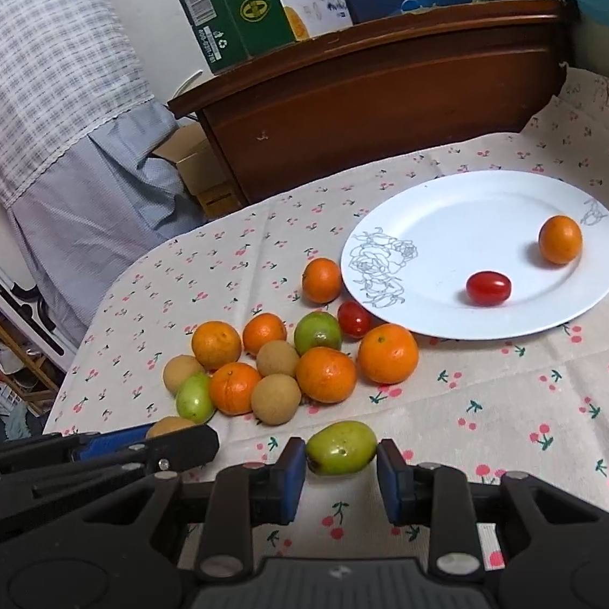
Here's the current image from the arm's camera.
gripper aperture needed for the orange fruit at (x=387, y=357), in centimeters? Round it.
Roughly 3 cm.
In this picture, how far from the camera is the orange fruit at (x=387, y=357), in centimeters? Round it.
Roughly 21 cm.
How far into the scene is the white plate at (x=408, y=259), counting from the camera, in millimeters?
Roughly 280 mm.
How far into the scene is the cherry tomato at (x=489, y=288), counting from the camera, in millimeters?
Roughly 214 mm.
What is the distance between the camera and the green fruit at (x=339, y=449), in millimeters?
Roughly 143 mm.
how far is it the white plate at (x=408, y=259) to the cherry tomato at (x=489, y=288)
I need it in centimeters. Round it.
Roughly 8 cm.
